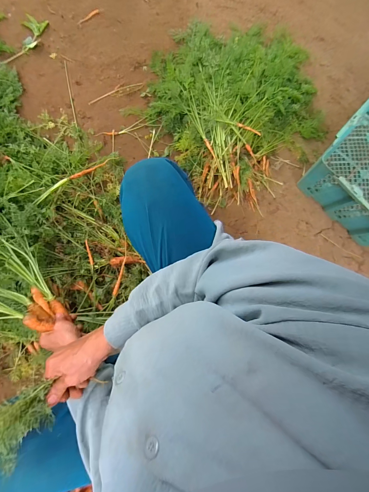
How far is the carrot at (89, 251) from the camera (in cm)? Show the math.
Endpoints: (86, 239), (92, 266)
Physical size: about 7.5 cm
Apparent size = sqrt((92 - 86)^2 + (266 - 239)^2) = 28 px
Focal length: about 240 px
Depth = focal length * physical size / apparent size = 240 * 7.5 / 28 = 64.3 cm
